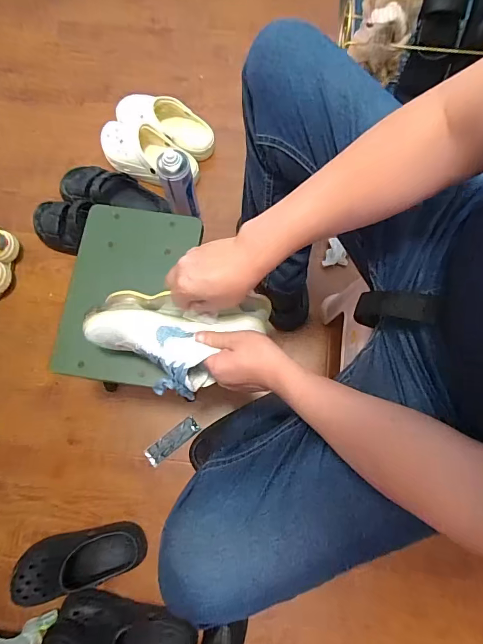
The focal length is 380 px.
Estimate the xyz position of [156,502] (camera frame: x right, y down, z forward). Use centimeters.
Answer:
(-18.0, 38.4, 80.0)

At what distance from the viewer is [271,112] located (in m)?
0.507

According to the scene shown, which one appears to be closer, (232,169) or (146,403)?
(146,403)

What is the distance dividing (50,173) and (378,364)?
974 millimetres

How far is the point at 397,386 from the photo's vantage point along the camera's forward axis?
445 mm

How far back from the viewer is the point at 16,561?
0.754 meters

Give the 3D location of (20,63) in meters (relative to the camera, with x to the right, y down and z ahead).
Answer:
(-0.626, -0.733, 1.091)

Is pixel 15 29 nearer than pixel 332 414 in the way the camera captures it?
No

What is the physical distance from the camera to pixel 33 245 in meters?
0.953

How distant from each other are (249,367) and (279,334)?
0.434 metres

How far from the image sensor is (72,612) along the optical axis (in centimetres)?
69.5

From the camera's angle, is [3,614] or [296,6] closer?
[3,614]

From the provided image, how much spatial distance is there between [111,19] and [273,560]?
4.529ft

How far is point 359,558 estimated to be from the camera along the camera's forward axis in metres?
0.384

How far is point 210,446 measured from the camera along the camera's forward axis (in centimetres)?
74.6

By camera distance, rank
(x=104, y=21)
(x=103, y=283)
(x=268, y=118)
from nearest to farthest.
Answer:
1. (x=268, y=118)
2. (x=103, y=283)
3. (x=104, y=21)

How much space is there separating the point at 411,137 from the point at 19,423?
88.2cm

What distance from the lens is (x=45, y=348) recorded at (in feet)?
2.822

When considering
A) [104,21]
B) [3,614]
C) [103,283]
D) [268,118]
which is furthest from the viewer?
[104,21]

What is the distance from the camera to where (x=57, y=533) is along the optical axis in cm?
77.5

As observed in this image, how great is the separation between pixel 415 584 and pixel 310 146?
0.885 meters

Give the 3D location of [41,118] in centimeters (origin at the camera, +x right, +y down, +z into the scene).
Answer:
(-54.7, -55.8, 105.3)

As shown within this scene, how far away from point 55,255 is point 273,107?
0.657 m
